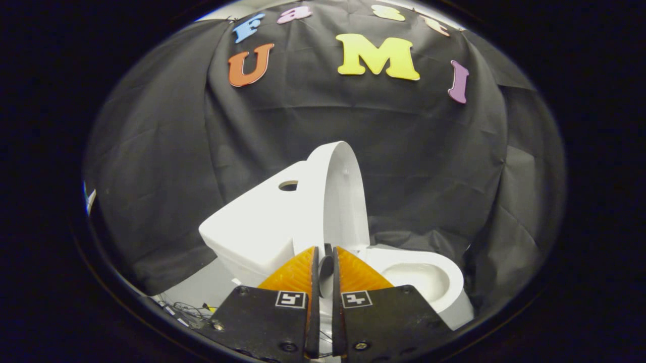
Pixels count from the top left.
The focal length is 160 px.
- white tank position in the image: (252, 226)
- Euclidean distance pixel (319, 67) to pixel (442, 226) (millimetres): 1452
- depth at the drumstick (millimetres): Drumstick not visible.
